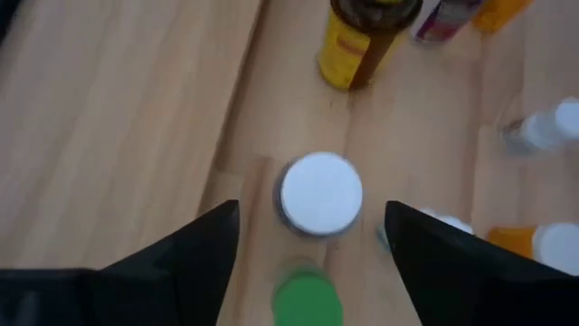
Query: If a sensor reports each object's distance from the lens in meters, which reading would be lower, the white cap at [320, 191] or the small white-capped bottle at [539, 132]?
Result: the white cap
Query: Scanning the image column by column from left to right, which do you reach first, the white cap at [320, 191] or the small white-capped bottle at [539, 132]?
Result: the white cap
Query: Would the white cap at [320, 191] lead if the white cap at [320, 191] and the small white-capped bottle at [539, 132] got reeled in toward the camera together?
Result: yes
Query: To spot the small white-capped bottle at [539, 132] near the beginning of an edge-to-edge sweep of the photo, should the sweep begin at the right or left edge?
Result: right
